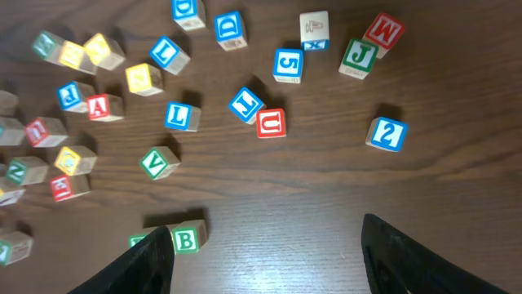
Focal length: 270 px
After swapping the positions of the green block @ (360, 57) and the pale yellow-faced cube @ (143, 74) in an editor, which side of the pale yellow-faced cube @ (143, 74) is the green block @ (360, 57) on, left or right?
left
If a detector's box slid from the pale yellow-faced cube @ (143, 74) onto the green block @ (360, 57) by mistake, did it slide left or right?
right
